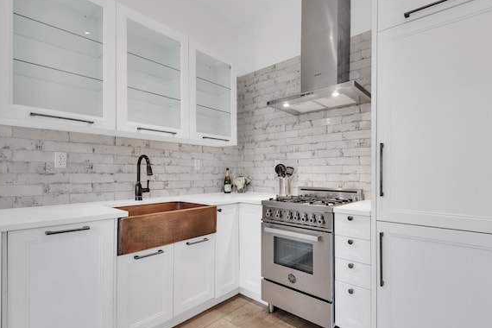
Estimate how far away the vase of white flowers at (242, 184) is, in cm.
305.3
